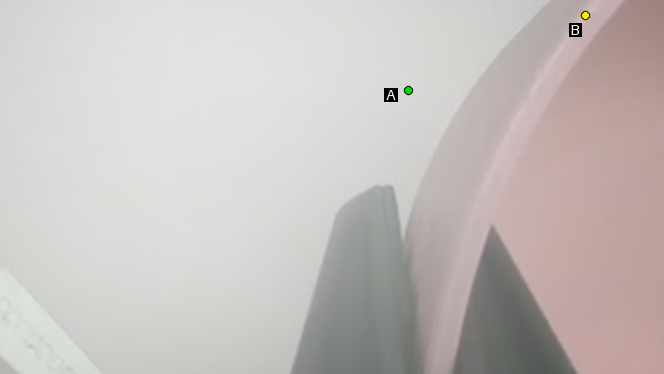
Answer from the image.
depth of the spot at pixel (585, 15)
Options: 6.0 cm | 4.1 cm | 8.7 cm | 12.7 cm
8.7 cm
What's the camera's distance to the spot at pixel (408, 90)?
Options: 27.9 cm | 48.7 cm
48.7 cm
